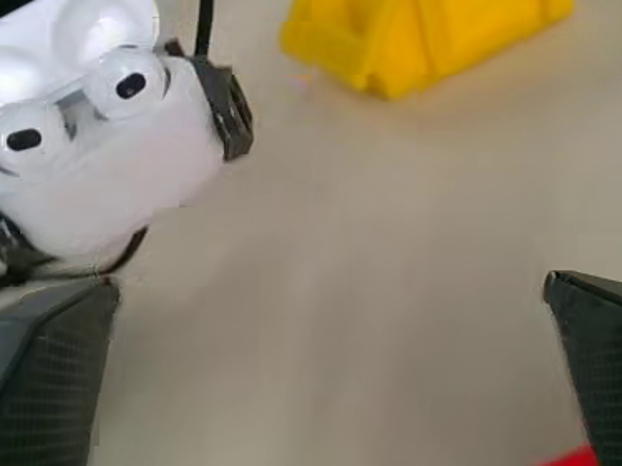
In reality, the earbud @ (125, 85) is 0.018 m wide.
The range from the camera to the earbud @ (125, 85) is 0.141 m.
